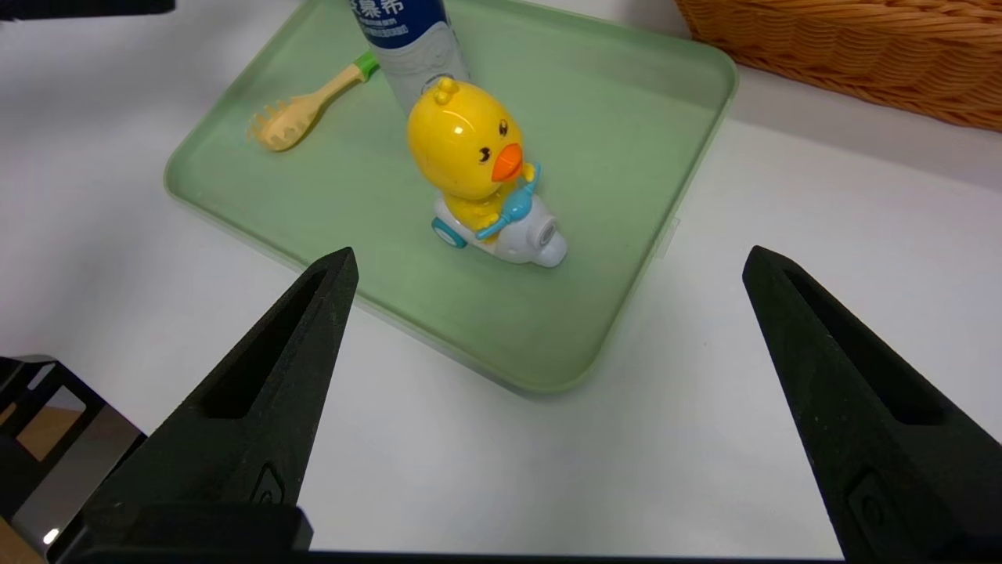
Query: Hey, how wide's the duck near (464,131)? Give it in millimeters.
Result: About 51 millimeters.
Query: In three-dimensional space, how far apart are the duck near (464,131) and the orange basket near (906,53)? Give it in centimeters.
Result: That's roughly 25 centimeters.
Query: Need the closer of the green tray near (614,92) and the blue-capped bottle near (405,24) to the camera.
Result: The blue-capped bottle is in front.
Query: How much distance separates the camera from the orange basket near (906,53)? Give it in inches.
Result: Its depth is about 11 inches.
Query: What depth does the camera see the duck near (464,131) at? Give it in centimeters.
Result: Around 23 centimeters.
